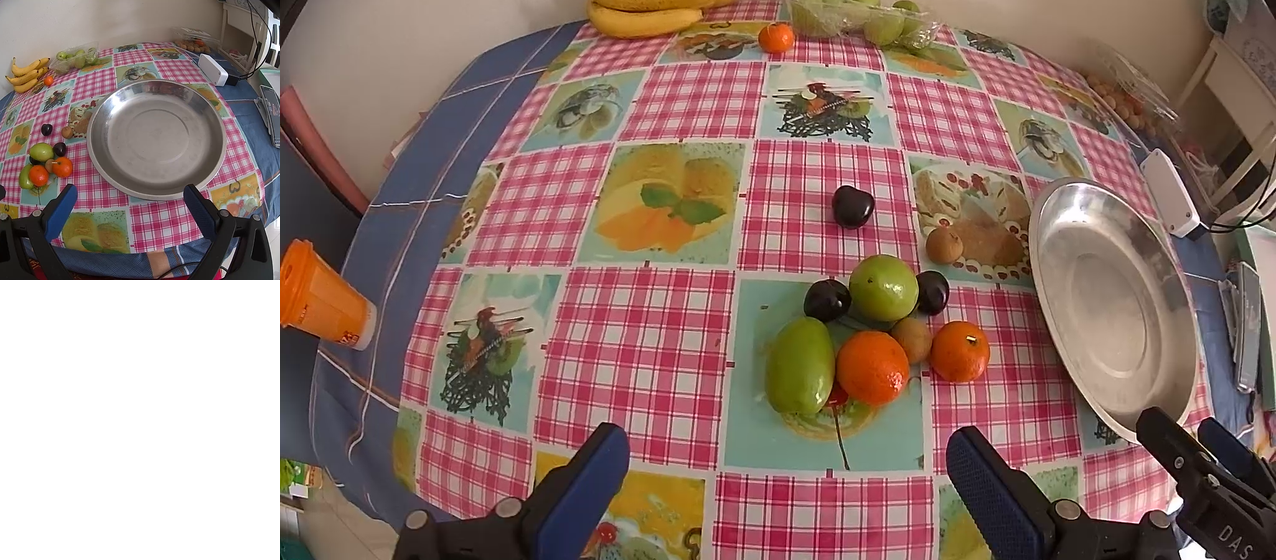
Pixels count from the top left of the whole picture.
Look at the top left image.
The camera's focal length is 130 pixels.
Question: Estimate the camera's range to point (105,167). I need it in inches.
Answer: 7.2 inches.

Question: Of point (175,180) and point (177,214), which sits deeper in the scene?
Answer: Point (175,180).

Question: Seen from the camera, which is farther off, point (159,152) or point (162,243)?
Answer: Point (159,152).

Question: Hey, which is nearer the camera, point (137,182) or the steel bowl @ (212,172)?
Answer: The steel bowl @ (212,172).

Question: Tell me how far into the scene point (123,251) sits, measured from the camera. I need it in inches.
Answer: 5.4 inches.

